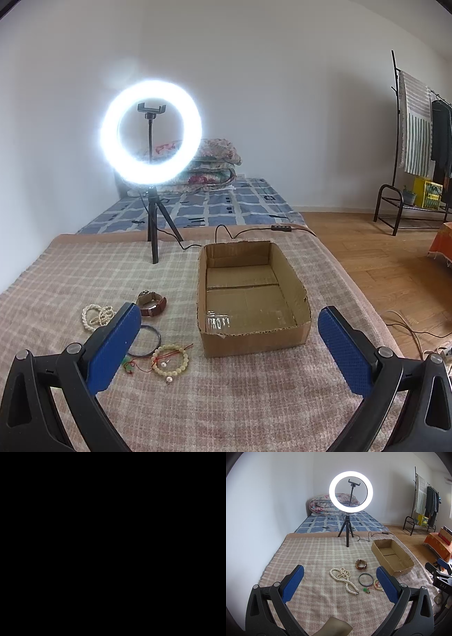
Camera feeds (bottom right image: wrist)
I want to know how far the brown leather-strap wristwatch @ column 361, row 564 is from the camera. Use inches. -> Around 16.9 inches.
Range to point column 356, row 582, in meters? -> Looks like 0.339 meters.
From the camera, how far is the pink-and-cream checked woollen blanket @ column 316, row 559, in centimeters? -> The camera is 45.3 centimeters from the pink-and-cream checked woollen blanket @ column 316, row 559.
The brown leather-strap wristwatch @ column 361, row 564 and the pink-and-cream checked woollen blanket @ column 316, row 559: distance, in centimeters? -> They're about 24.0 centimeters apart.
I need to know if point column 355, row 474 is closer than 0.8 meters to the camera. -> yes
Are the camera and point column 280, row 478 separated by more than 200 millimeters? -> yes
